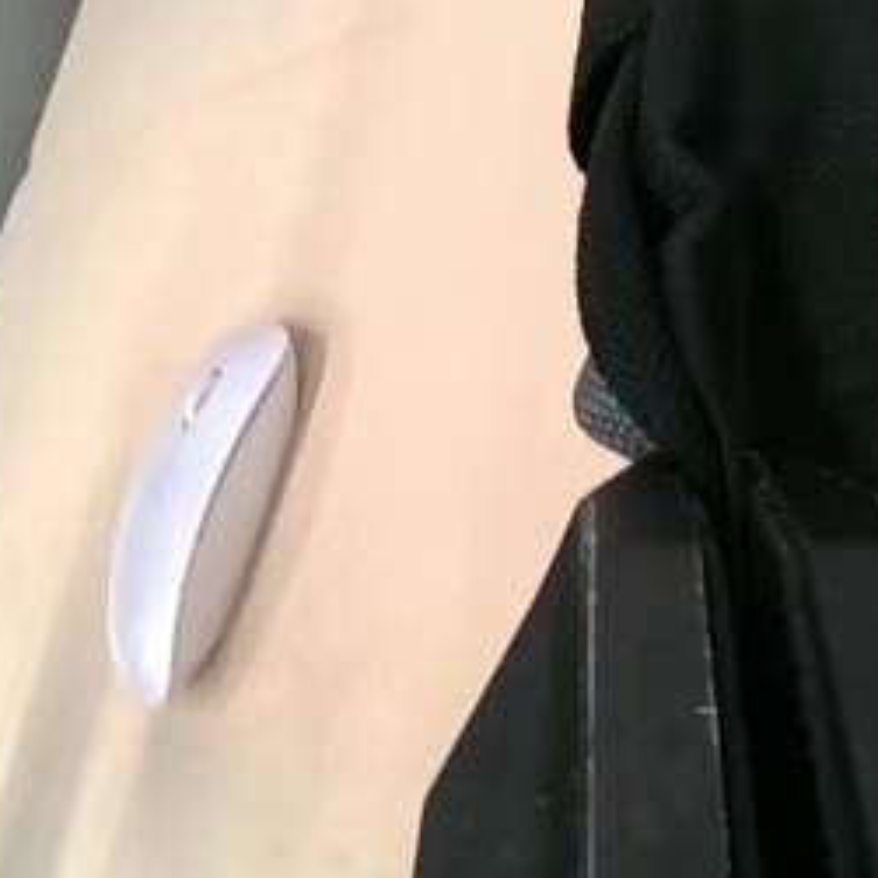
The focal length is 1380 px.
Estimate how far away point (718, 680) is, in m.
0.068
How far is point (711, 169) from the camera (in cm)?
11.8
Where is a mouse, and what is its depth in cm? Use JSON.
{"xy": [208, 484], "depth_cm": 34.6}
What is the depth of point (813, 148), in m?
0.120
